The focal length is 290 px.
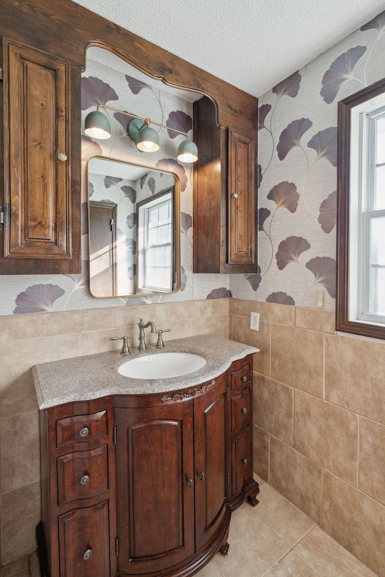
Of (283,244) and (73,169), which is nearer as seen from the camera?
(73,169)

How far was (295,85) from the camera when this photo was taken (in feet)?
5.53

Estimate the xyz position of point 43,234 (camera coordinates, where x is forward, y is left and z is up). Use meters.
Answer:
(1.19, 0.61, 0.22)

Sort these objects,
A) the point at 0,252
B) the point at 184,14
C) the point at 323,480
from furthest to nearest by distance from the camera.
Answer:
the point at 323,480
the point at 184,14
the point at 0,252

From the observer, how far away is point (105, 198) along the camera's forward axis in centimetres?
161

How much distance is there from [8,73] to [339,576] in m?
2.56

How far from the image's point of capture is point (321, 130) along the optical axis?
5.11 ft

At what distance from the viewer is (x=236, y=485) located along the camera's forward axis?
168 cm

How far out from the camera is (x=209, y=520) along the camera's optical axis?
141 centimetres

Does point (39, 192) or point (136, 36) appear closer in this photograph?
point (39, 192)

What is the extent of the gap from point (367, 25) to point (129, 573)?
2661 millimetres

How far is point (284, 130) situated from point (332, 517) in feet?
7.19

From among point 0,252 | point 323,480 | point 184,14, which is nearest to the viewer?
point 0,252

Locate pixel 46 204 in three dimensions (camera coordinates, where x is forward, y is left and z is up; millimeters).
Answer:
(1191, 597, 346)

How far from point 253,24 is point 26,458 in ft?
7.74

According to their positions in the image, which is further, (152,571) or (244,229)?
(244,229)

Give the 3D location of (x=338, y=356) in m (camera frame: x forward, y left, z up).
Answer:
(1.50, -0.75, -0.35)

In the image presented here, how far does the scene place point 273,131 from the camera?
183cm

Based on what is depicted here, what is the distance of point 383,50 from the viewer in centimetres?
129

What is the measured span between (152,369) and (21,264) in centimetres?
86

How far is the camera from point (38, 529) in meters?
1.45

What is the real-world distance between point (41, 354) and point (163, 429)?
722 mm

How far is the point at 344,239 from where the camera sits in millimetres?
1452
